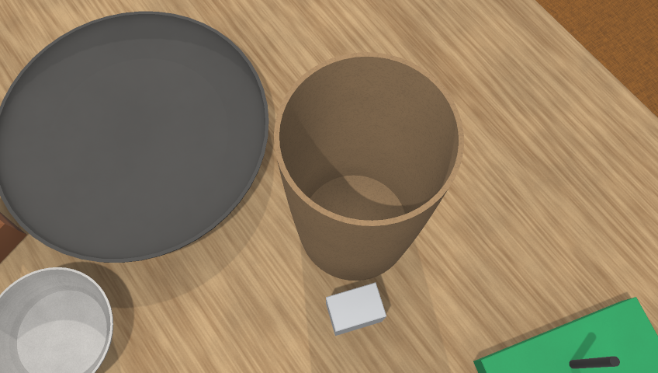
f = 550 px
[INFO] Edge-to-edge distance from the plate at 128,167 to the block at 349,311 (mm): 94 mm
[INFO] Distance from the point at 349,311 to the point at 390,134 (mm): 119 mm
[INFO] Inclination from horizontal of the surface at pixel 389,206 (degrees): 0°
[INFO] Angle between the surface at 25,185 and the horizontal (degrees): 23°
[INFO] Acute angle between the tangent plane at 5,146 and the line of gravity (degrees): 50°
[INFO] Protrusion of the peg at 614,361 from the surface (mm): 57 mm
